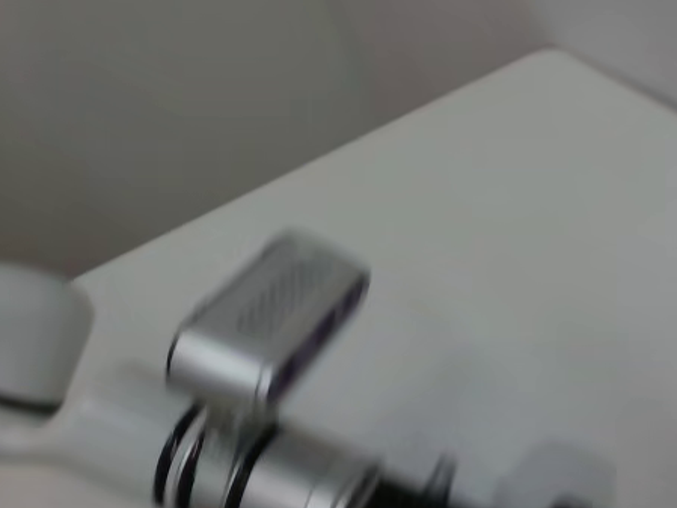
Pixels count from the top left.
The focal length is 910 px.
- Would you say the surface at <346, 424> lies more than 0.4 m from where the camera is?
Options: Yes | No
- Yes
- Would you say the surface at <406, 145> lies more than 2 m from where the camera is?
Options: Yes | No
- No
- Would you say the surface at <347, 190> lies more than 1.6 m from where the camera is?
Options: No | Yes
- No
